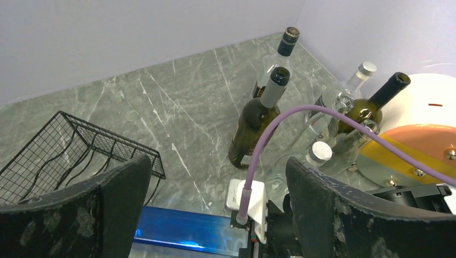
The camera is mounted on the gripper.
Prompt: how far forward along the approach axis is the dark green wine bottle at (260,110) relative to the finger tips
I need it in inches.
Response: Approximately 8.0 in.

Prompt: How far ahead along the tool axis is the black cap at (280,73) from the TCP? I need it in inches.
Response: Roughly 8.0 in.

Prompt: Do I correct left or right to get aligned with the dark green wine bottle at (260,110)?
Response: My answer: right.

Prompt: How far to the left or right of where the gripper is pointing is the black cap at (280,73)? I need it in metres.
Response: Something like 0.084 m to the right.

